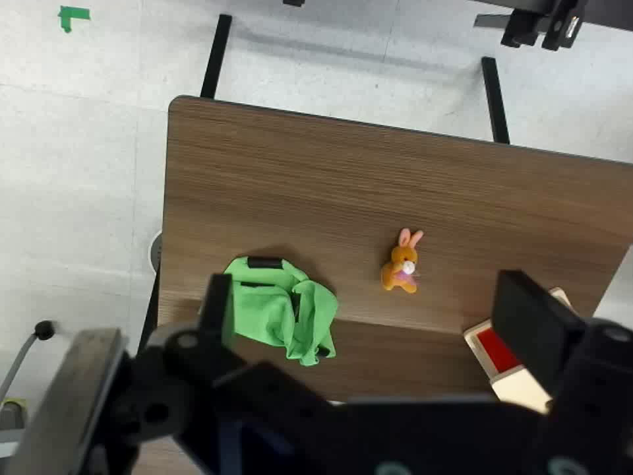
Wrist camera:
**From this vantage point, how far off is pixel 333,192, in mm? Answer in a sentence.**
The estimated depth of pixel 333,192 from the camera is 663 mm.

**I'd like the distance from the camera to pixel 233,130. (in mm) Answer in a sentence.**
The distance from the camera to pixel 233,130 is 617 mm.

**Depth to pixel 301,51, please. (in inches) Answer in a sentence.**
Seen from the camera, pixel 301,51 lies at a depth of 48.1 in.

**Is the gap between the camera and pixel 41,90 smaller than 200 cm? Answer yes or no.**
yes

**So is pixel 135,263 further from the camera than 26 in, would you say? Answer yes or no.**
yes

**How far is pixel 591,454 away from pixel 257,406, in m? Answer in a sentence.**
A straight line from pixel 591,454 to pixel 257,406 would be 0.051 m long.

